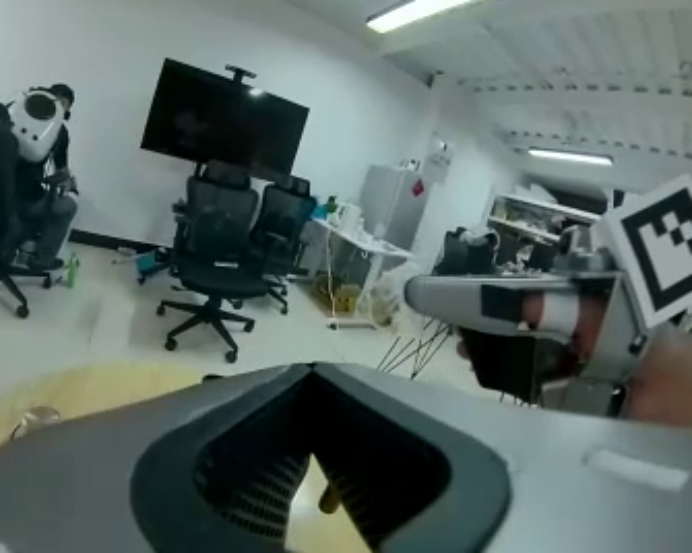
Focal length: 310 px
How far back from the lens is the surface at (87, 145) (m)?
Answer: That's 1.90 m.
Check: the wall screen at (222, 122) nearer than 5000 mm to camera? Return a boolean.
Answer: True
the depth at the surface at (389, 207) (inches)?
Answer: Its depth is about 123 in.
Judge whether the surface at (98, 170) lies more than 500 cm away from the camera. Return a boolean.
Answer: False
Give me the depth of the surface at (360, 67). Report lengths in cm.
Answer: 287 cm from the camera.
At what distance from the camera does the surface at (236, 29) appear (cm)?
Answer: The camera is 213 cm from the surface at (236, 29).
